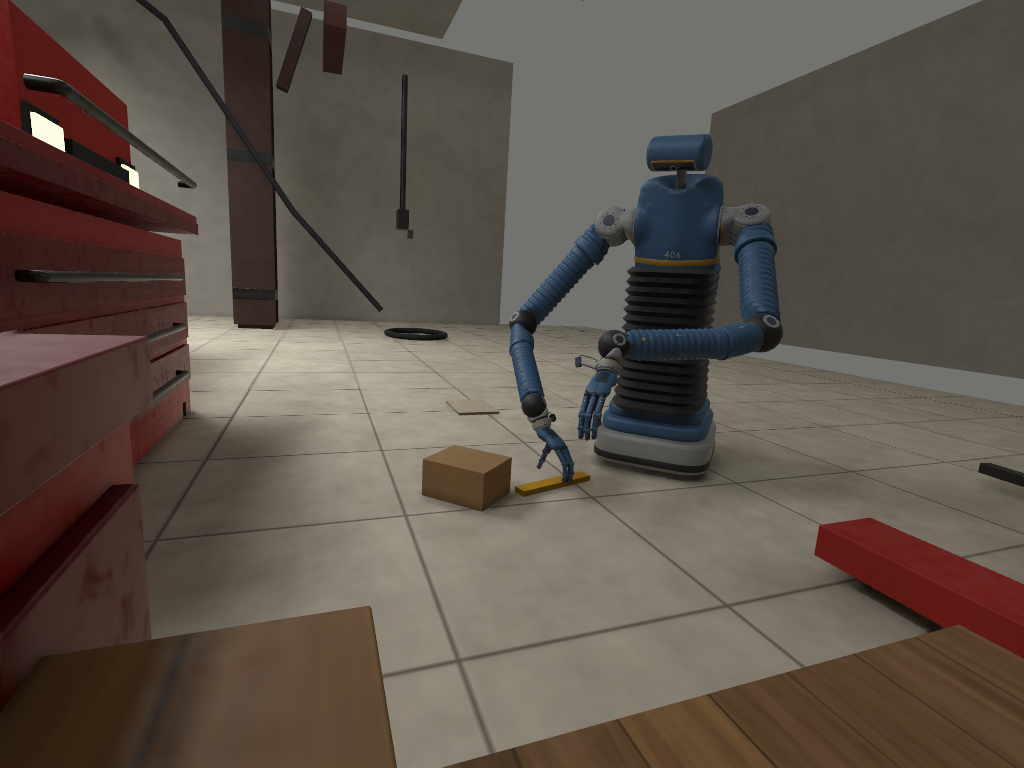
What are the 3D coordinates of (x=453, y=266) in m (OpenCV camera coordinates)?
(-0.994, -1.996, 8.706)

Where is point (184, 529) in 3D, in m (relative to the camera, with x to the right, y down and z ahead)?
(-0.834, 0.371, 1.306)

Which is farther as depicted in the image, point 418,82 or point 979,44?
point 418,82

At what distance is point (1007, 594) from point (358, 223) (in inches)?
329.44

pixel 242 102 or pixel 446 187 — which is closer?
pixel 242 102

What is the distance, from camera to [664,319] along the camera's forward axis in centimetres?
183.1

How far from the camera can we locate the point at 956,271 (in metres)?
6.285

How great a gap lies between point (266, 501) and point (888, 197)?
337.66 inches

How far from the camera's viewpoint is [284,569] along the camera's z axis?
115.4 centimetres

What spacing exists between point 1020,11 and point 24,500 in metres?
9.043

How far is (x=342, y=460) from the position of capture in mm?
1871

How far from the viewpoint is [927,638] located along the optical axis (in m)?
0.713

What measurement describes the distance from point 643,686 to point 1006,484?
2.105 meters

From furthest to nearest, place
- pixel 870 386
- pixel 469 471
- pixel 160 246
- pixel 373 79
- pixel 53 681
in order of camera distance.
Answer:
pixel 373 79 > pixel 870 386 > pixel 160 246 > pixel 469 471 > pixel 53 681

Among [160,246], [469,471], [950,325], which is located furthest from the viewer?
[950,325]

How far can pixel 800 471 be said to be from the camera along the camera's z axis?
205.1 cm

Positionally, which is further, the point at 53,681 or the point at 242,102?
the point at 242,102

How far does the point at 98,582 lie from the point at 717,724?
579mm

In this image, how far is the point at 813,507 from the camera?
1690 millimetres

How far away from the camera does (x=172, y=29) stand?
5.341 m

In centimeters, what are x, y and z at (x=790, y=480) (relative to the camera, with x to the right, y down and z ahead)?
(105.4, 36.5, 193.9)

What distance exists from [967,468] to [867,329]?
6065 millimetres

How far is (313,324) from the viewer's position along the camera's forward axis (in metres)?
7.254
